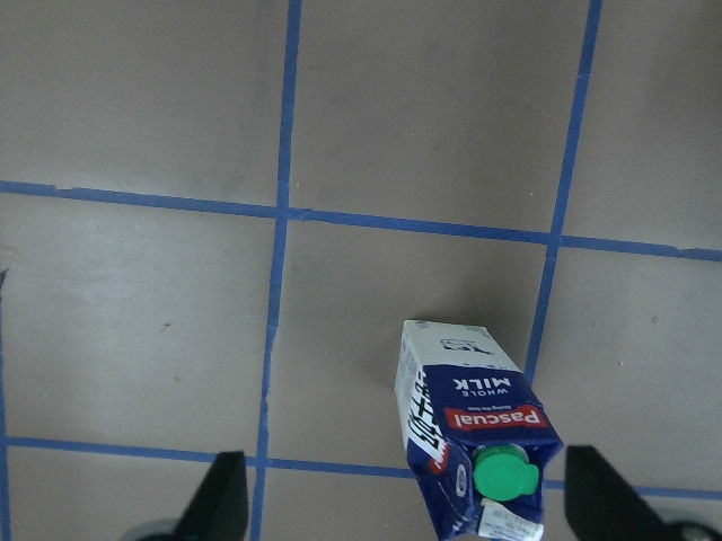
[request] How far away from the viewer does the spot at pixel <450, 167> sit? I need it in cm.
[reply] ~44.3 cm.
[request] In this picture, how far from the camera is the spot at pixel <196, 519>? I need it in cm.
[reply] ~11.1 cm.
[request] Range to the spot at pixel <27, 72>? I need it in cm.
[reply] ~42.1 cm.
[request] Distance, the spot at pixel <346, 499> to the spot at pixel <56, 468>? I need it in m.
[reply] ~0.279 m.
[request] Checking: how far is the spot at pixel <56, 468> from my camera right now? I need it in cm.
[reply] ~49.8 cm.
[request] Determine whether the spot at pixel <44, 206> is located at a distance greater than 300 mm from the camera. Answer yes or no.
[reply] Yes.
